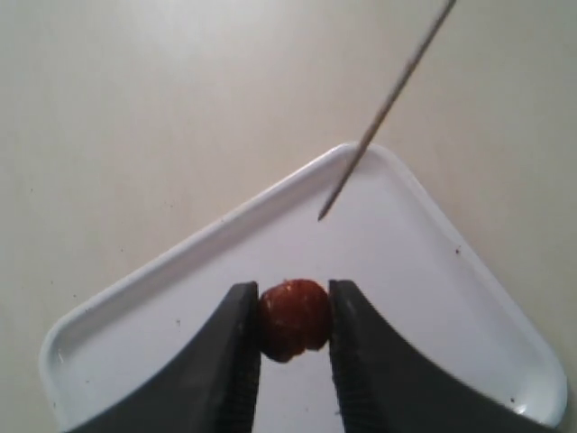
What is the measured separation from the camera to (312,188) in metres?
0.284

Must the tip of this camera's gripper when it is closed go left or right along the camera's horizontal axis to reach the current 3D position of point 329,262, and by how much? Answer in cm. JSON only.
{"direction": "right", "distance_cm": 2.4}

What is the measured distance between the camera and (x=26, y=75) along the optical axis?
347mm

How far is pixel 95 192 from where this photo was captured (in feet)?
1.012

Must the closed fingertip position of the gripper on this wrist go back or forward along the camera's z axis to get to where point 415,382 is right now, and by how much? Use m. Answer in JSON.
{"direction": "back", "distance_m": 0.049}

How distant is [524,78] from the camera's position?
0.937 feet

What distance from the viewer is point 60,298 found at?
0.291 meters

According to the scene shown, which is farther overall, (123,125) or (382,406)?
(123,125)

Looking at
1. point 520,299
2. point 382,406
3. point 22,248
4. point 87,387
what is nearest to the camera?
point 382,406

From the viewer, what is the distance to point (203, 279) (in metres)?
0.279

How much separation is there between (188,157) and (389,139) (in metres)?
0.135

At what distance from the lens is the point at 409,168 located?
0.279m

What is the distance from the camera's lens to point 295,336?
109 millimetres

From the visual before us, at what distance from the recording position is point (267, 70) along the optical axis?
0.315 m

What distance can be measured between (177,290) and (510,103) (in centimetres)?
24.1

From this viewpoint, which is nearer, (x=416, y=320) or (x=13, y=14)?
(x=416, y=320)

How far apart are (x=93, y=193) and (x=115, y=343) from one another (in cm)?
10.2

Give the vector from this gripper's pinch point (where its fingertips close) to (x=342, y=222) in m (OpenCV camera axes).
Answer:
(0.033, -0.016, 0.156)

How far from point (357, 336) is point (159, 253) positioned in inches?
8.81

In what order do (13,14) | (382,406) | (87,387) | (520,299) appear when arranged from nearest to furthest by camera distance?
(382,406), (520,299), (87,387), (13,14)

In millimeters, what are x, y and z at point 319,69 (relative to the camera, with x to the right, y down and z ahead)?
(23, -89, 309)

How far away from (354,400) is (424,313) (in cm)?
17.9

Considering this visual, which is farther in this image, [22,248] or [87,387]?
[22,248]

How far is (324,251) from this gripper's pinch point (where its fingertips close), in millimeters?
154

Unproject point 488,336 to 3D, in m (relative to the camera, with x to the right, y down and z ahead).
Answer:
(0.111, 0.077, 0.246)

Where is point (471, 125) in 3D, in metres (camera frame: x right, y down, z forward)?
(0.116, -0.044, 0.282)
